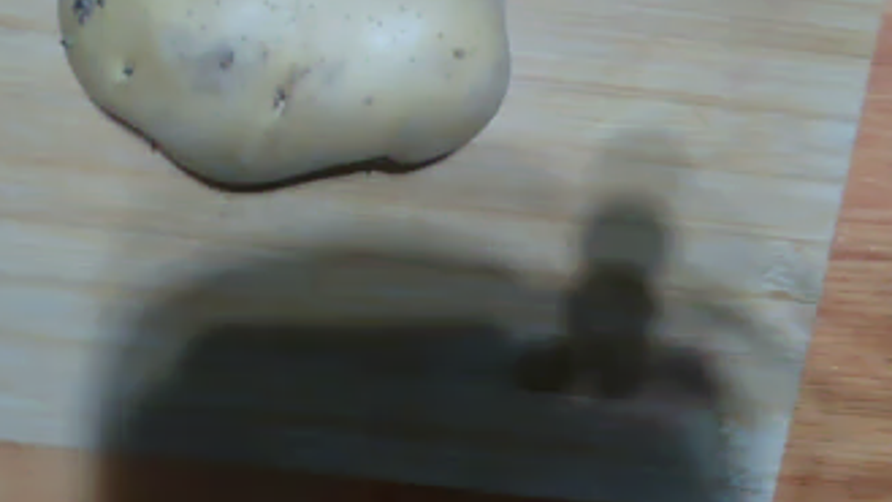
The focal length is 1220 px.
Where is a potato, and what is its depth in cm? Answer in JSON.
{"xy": [291, 44], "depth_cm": 31.3}
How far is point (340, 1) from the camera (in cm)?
31.3
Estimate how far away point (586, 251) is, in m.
0.39
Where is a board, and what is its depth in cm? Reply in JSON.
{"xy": [508, 324], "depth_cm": 39.5}
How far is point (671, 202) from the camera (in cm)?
38.4
